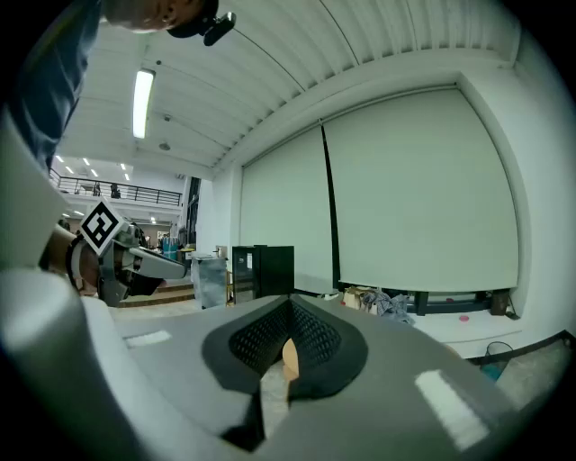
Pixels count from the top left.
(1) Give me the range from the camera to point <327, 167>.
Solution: Around 141.4 cm.
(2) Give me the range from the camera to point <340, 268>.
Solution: Around 131.0 cm.
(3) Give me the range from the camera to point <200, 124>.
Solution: Around 168.3 cm.
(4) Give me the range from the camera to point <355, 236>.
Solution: Around 122.6 cm.
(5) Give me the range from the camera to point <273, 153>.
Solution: Around 200.6 cm.
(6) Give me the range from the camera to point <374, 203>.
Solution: Around 111.4 cm.
